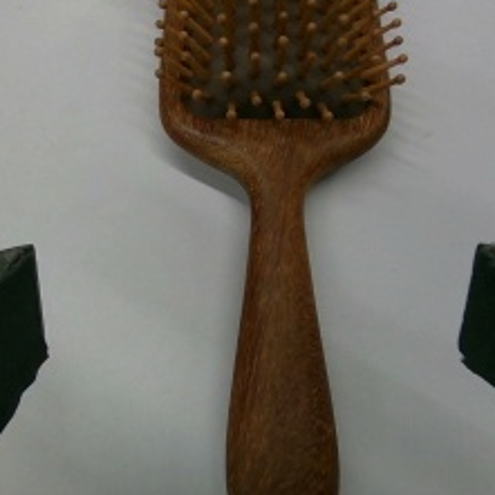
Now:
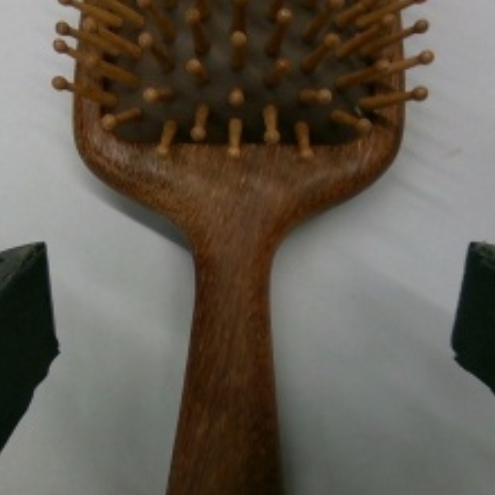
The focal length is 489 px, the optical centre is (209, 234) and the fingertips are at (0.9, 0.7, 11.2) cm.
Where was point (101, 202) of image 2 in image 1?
[174, 169]
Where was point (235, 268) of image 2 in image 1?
[280, 196]
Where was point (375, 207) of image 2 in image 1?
[373, 170]
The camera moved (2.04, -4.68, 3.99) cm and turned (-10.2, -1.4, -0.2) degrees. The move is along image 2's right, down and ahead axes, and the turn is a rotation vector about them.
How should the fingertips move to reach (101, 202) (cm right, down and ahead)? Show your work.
Match in image 1: (174, 169)
Lens distortion: small
Without the rotation = (174, 169) rotated by (10.2, 1.4, 0.2) degrees = (185, 77)
Shift in y = 77 - 202 = -125 px
Pixels from centre = 77 - 234 = -157 px
Depth = (focal length * move down - pixels from centre * move ahead) / shift = (489 * (-4.68) - (-157) * 3.99) / (-125) = (-2288.52 - (-626.43)) / (-125) = -1662.09 / (-125) = 13.3 cm
Right of the camera = (x - centre x) * depth / focal length = (101 - 209) * 13.3 / 489 = -2.9 cm
Down from the camera = (y - centre y) * depth / focal length = (202 - 234) * 13.3 / 489 = -0.9 cm
From the fingertips = (right, down, depth) - fingertips = (-2.9, -0.9, 13.3) - (0.9, 0.7, 11.2) = (-3.8, -1.6, 2.1) cm
If I closed now, would that point be between the fingertips? no
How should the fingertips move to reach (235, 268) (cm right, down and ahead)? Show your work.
Match in image 1: (280, 196)
Lens distortion: small
Without the rotation = (280, 196) rotated by (10.2, 1.4, 0.2) degrees = (295, 106)
Shift in y = 106 - 268 = -162 px
Pixels from centre = 106 - 234 = -128 px
Depth = (focal length * move down - pixels from centre * move ahead) / shift = (489 * (-4.68) - (-128) * 3.99) / (-162) = (-2288.52 - (-510.72)) / (-162) = -1777.8 / (-162) = 11.0 cm
Right of the camera = (x - centre x) * depth / focal length = (235 - 209) * 11.0 / 489 = 0.6 cm
Down from the camera = (y - centre y) * depth / focal length = (268 - 234) * 11.0 / 489 = 0.8 cm
From the fingertips = (right, down, depth) - fingertips = (0.6, 0.8, 11.0) - (0.9, 0.7, 11.2) = (-0.3, 0.1, -0.2) cm
If I closed now, would that point be between the fingertips? yes
